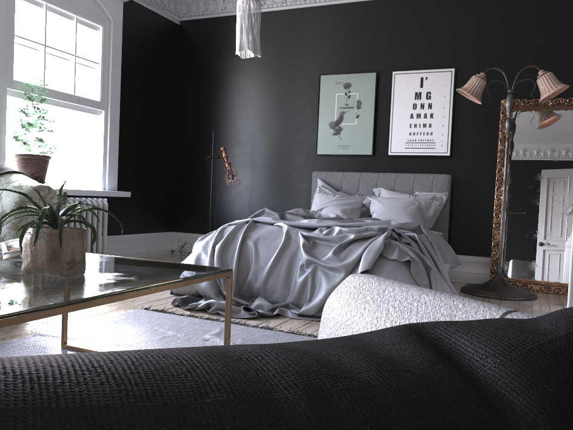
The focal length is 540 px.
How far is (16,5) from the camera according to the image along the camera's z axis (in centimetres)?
552

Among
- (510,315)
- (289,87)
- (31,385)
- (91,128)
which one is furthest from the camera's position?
(289,87)

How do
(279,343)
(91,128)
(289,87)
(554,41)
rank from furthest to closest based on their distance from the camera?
(289,87) > (91,128) > (554,41) > (279,343)

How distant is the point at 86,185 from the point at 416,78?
14.4 feet

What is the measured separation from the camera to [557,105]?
19.9 feet

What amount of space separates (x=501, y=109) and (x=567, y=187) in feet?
3.81

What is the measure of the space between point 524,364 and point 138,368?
26cm

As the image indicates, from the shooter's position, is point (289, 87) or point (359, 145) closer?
point (359, 145)

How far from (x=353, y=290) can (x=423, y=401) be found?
563 millimetres

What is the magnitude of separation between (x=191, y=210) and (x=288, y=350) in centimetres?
789

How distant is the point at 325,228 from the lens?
465 centimetres

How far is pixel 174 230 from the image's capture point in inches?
325

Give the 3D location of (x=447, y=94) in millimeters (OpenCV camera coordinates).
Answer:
(1954, -1459, 6537)

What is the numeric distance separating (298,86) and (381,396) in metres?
7.32

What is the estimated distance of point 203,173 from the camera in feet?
26.3

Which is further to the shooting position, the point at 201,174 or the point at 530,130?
the point at 201,174

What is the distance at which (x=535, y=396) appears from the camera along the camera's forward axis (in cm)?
34

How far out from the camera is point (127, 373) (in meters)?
0.28

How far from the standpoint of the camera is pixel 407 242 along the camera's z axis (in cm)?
429

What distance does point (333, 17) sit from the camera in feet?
23.5

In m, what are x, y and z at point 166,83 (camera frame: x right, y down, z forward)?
(-1.77, -1.94, 7.95)

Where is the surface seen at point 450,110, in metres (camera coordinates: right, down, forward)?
(1.99, -1.27, 6.52)

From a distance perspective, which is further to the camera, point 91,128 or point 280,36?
point 280,36
